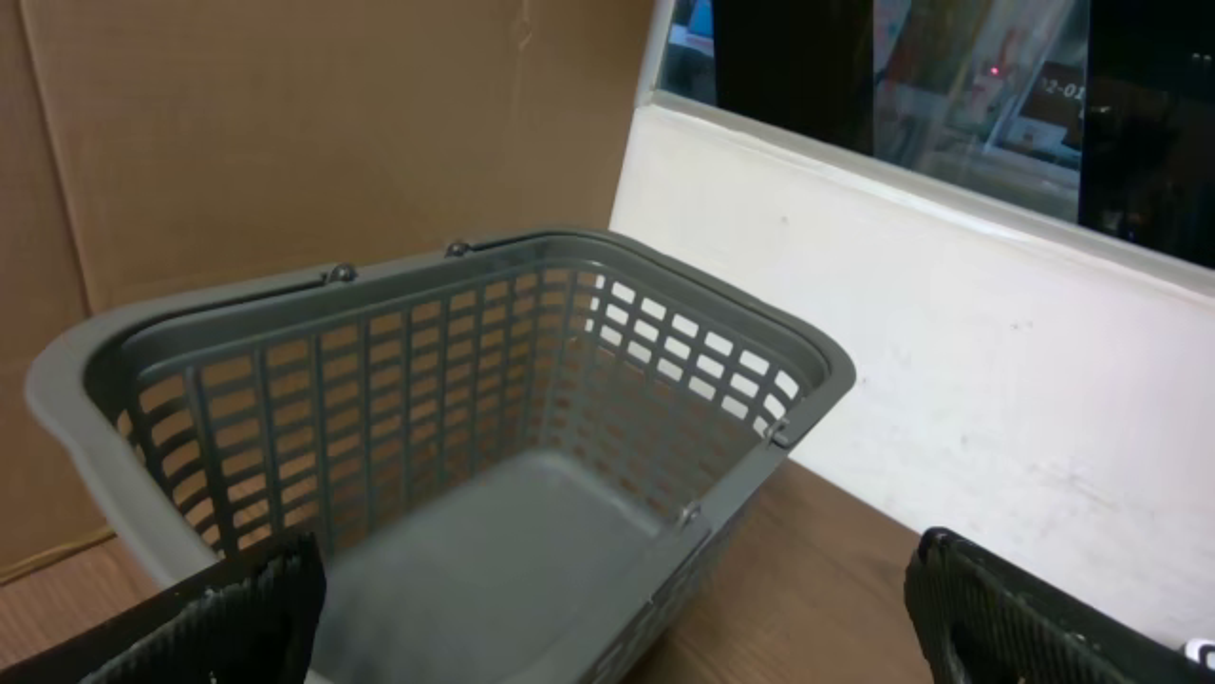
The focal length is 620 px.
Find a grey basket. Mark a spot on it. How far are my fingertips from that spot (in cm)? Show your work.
Where the fingertips would meet: pixel (606, 561), depth ~ 9.5 cm
Grey basket: pixel (268, 405), depth ~ 38.8 cm
Ahead = object depth - fingertip depth = 38.8 - 9.5 = 29.3 cm
Right of the fingertips ~ -21.7 cm
Down from the fingertips ~ 0.6 cm
Distance = sqrt(ahead**2 + right**2 + down**2) = sqrt(29.3**2 + (-21.7)**2 + 0.6**2) = 36.5 cm
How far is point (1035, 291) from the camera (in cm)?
60.3
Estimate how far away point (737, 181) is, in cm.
76.1
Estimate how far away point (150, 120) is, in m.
0.40
